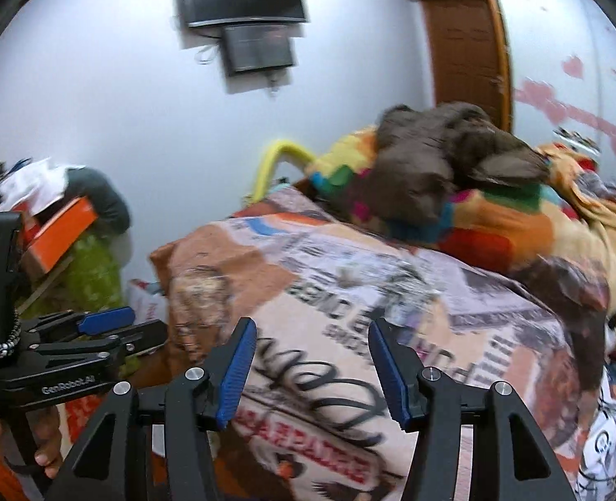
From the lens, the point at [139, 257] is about 109.5 cm away.
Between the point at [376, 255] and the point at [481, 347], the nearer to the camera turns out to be the point at [481, 347].
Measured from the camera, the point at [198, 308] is 44.1 cm away.
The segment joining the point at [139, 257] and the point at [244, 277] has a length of 94.4 cm.
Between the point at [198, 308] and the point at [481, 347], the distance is 47.6 cm.
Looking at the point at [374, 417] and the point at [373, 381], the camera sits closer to the point at [374, 417].
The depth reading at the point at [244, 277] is 49.5 cm.
